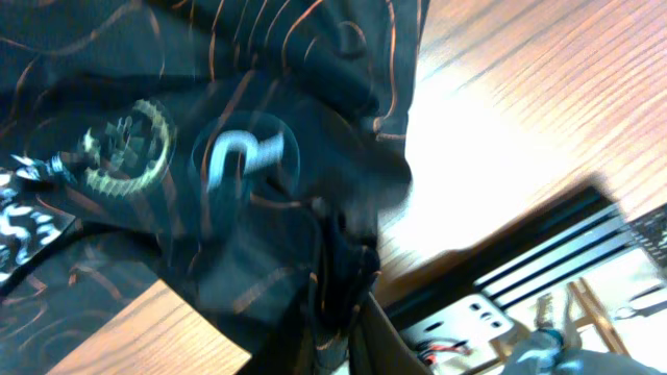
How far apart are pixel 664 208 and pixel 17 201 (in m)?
0.429

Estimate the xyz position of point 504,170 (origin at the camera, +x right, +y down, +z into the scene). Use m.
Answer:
(0.110, -0.010, 0.213)

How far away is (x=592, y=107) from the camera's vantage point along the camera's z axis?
0.629ft

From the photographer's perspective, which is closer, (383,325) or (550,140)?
(383,325)

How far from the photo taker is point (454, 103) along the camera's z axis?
0.603 feet

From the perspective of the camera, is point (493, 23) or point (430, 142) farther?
point (430, 142)

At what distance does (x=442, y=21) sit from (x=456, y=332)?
0.222 meters

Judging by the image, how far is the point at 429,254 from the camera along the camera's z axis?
253mm

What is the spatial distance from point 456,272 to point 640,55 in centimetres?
17.3

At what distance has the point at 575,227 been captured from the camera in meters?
0.222

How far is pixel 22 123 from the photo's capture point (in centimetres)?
17.4

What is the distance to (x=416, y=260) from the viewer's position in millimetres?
257

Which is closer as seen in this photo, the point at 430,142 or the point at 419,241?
the point at 430,142

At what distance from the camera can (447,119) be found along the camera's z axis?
18.9 cm

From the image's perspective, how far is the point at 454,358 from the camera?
0.282 meters

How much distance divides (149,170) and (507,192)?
0.724 feet

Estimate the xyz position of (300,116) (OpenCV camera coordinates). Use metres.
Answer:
(-0.015, -0.036, 0.173)

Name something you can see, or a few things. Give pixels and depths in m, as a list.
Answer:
- patterned cloth [208,156]: 0.181 m
